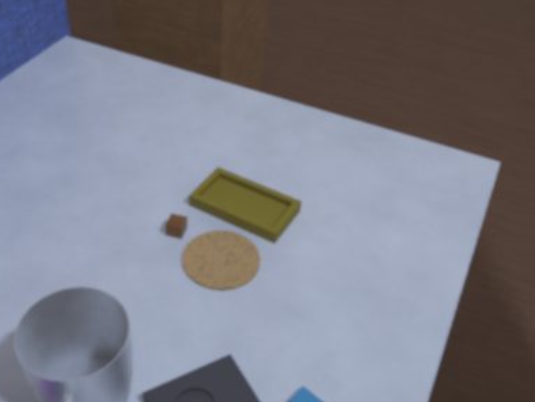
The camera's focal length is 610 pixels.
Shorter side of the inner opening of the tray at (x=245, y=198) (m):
0.05
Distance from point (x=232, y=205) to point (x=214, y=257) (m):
0.08
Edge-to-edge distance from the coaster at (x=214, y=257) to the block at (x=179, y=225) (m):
0.01
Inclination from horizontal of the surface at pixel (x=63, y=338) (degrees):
84
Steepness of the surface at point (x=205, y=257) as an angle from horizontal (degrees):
0
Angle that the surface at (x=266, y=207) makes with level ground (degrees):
0
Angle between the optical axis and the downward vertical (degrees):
48
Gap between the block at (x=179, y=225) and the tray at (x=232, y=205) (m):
0.03
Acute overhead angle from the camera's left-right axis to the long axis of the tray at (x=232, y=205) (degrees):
29
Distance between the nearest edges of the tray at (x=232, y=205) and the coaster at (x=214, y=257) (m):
0.01
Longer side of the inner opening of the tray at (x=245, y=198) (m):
0.10
